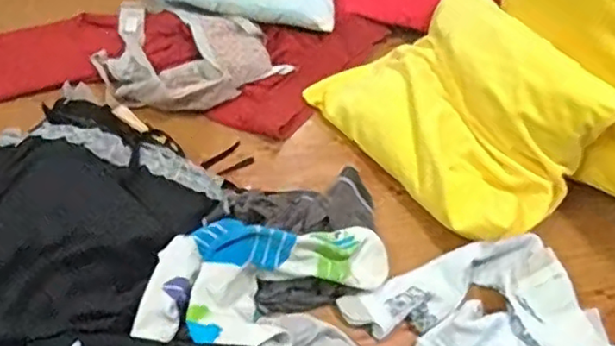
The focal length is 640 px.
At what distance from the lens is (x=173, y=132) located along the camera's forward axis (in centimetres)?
86.9

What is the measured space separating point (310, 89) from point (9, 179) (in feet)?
1.428

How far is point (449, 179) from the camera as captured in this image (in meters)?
0.787

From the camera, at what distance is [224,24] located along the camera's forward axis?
947mm

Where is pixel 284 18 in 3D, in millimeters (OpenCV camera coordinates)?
(-36, -233, 966)

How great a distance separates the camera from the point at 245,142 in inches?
34.99

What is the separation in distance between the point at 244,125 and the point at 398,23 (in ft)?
1.021

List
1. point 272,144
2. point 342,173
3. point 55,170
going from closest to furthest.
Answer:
point 55,170, point 342,173, point 272,144

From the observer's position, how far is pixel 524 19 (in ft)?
2.778

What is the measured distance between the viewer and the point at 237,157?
0.872 meters

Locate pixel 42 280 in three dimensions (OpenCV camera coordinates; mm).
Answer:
(-267, 109, 630)

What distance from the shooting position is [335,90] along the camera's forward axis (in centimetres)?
92.5

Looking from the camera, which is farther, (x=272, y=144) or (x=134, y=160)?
(x=272, y=144)

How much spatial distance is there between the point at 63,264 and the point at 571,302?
562mm

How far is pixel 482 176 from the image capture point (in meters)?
0.797

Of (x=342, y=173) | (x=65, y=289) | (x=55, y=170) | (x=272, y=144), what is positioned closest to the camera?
(x=65, y=289)

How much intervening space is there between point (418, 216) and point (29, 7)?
702mm

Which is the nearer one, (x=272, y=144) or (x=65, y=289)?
(x=65, y=289)

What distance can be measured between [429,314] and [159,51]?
55.0 centimetres

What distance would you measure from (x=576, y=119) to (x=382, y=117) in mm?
239

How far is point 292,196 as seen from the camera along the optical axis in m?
0.817

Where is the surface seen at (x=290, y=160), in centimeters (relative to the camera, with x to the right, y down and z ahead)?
(-2.4, -1.8, 87.8)

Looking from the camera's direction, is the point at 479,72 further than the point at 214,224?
Yes
